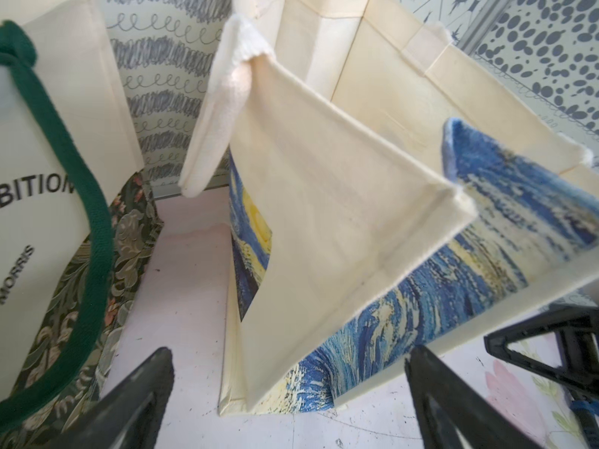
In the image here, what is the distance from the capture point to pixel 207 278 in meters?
0.330

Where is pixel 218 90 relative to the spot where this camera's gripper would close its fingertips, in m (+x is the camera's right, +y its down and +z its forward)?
(-0.029, -0.098, 0.002)

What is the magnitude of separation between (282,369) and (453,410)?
11.4 centimetres

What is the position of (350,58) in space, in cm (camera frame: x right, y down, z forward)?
(6.6, -20.2, 32.6)

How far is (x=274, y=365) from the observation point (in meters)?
0.178

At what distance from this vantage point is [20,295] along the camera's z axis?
0.505 ft

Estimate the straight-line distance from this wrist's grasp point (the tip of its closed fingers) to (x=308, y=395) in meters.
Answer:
0.219

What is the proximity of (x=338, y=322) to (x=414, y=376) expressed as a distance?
32 mm

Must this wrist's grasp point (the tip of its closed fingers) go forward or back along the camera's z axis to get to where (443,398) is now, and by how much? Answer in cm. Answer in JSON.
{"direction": "back", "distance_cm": 1.8}

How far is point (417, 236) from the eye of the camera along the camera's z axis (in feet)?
0.239

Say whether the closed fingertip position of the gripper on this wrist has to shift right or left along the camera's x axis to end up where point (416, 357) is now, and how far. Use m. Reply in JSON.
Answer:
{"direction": "right", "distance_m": 0.045}

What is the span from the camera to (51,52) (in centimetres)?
14.1

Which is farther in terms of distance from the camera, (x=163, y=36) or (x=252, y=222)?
(x=163, y=36)

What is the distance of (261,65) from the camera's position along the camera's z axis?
0.097 meters

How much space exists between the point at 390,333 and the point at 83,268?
0.853ft

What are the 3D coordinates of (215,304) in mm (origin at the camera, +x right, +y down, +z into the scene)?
(-106, 93, 316)

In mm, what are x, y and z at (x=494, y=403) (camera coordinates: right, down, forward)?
(281, 242, 381)

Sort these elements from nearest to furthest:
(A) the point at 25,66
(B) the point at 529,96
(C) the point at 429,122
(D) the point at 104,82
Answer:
(A) the point at 25,66 → (D) the point at 104,82 → (C) the point at 429,122 → (B) the point at 529,96

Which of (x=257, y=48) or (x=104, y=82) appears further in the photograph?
(x=104, y=82)

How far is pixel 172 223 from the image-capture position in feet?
1.163

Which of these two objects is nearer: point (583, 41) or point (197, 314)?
point (197, 314)

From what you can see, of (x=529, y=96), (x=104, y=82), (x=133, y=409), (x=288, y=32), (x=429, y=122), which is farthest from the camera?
(x=529, y=96)

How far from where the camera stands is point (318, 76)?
0.322 m

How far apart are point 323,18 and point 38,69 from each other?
0.848 ft

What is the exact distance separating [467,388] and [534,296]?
2.76 inches

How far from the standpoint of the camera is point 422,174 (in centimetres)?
6.8

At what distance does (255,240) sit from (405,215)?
119mm
